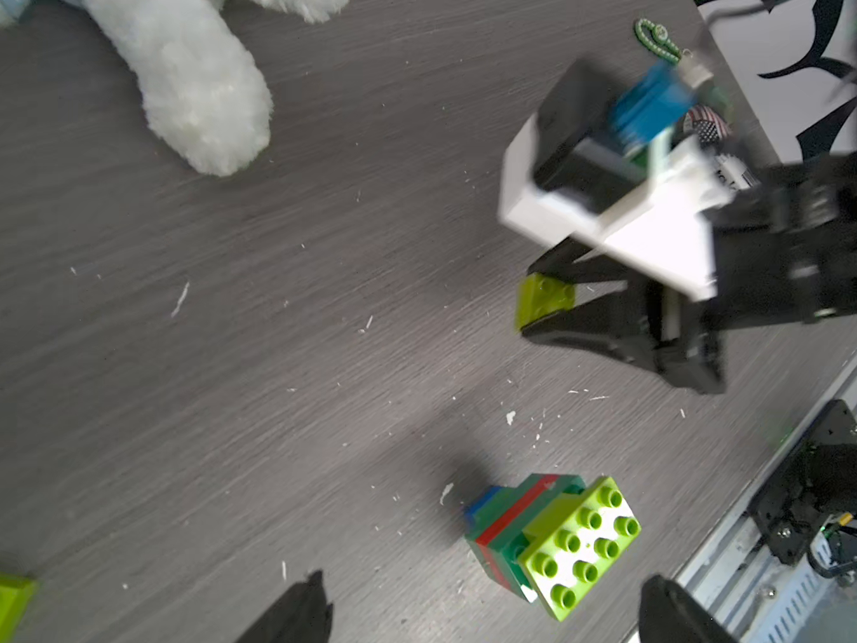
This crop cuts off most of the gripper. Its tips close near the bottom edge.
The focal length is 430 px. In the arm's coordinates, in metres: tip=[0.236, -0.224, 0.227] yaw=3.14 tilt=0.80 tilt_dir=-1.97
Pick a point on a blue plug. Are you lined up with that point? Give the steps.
Blue plug: pixel (647, 98)
Where the gripper would land, going straight down: (359, 527)
Gap right in the image ≈ 0.043 m
Gap up in the image ≈ 0.123 m
Image right, in the arm's axes = (cos(yaw), sin(yaw)) = (cos(3.14), sin(3.14)) = (-1.000, 0.002)
Image up, in the arm's axes = (-sin(yaw), cos(yaw)) = (-0.002, -1.000)
Move = gap right × image right + gap up × image up = 0.043 × (-1.000, 0.002) + 0.123 × (-0.002, -1.000) = (-0.043, -0.123) m
Goal = tip + move = (0.236, -0.224) + (-0.043, -0.123) = (0.193, -0.347) m
Distance to move = √((-0.043)² + (-0.123)²) = 0.130 m
Lined up (within 0.02 m)? 0.130 ≥ 0.02, so no
